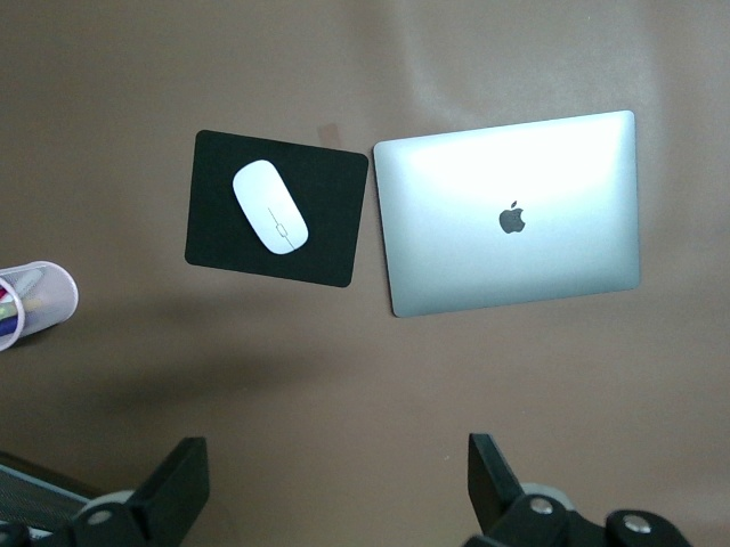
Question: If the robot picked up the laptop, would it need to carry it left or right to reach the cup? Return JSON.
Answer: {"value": "left"}

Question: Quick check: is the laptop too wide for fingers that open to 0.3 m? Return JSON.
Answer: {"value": false}

